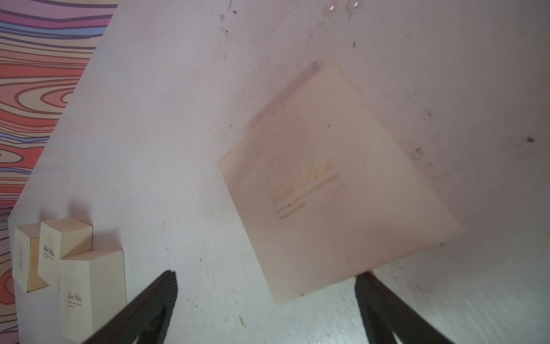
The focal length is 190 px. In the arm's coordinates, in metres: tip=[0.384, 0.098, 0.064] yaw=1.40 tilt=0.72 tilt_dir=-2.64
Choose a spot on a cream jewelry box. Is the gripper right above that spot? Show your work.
Cream jewelry box: at (336, 184)
Spot straight below the gripper: (301, 251)
Gap right in the picture ≈ 0.031 m
Gap up in the picture ≈ 0.045 m
Picture right, in the arm's axes = (cos(yaw), sin(yaw)) = (cos(1.40), sin(1.40)) = (0.170, 0.985)
Picture up, in the arm's axes = (-sin(yaw), cos(yaw)) = (-0.985, 0.170)
Move = gap right * picture right + gap up * picture up = 0.031 * (0.170, 0.985) + 0.045 * (-0.985, 0.170) = (-0.039, 0.038) m
Goal = tip + move = (0.384, 0.098) + (-0.039, 0.038) = (0.345, 0.136) m
Distance to move = sqrt((-0.039)^2 + 0.038^2) = 0.054 m
Lined up (within 0.02 m)? 0.054 >= 0.02, so no
